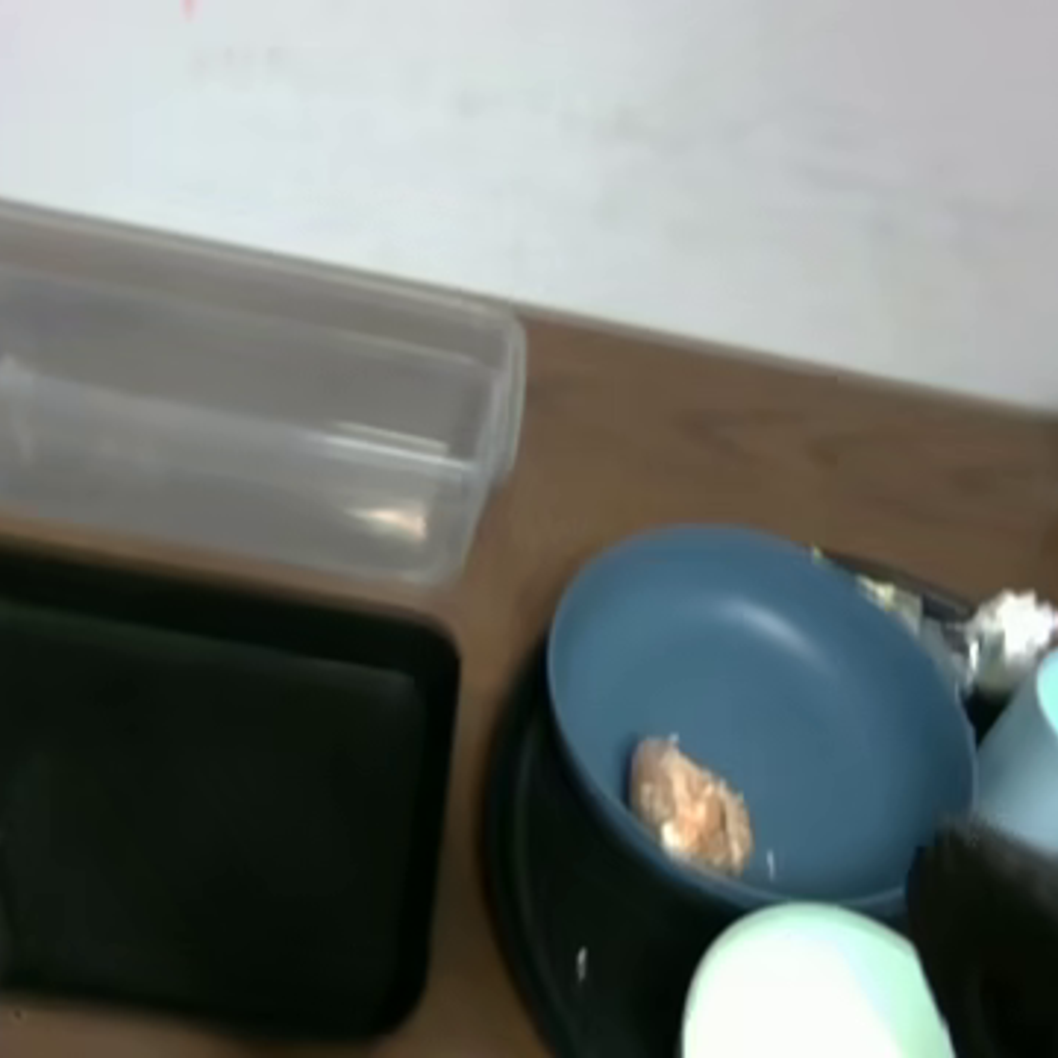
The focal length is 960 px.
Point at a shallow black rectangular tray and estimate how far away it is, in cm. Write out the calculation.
Pixel: (189, 730)
Endpoints: (15, 986), (86, 557)
Apparent size = √((86 - 15)² + (986 - 557)²) = 435 px
Physical size ≈ 18.0 cm
Depth = focal length · physical size / apparent size = 960 · 18.0 / 435 = 39.7 cm
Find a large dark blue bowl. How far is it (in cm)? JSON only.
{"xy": [727, 648], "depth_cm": 50.4}
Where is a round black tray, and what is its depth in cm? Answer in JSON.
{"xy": [601, 930], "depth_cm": 39.4}
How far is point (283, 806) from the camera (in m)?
0.408
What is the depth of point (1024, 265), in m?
0.655
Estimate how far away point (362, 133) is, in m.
0.629
